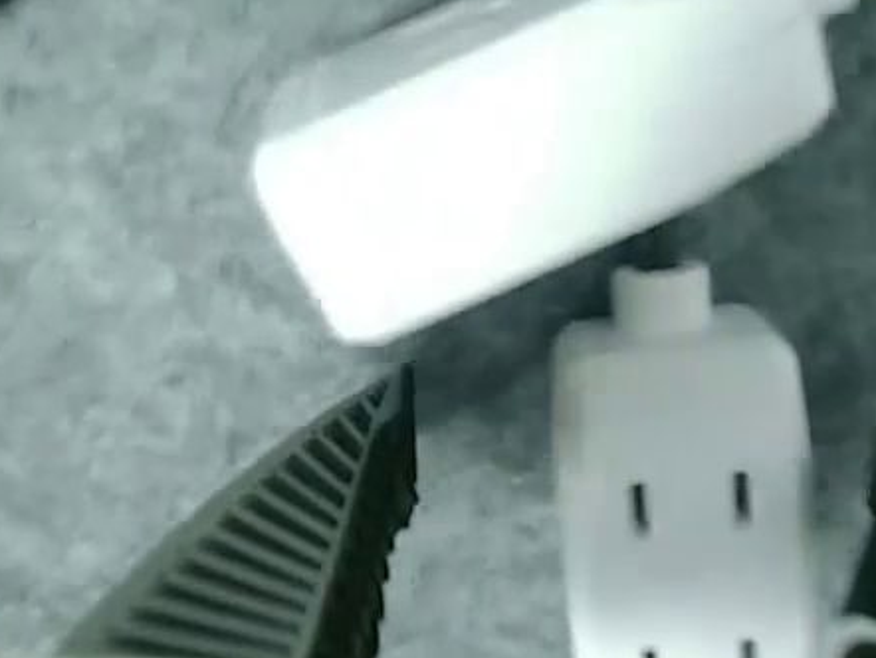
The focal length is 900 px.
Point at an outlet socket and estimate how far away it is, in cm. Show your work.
Pixel: (680, 496)
Endpoints: (558, 498), (809, 481)
Span in the image = √((809 - 558)² + (498 - 481)²) = 252 px
True span ≈ 3.2 cm
Depth = focal length × true span / span in the image = 900 × 3.2 / 252 = 11.4 cm
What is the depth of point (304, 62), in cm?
12.3
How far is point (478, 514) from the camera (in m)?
0.148
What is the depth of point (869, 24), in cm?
11.2
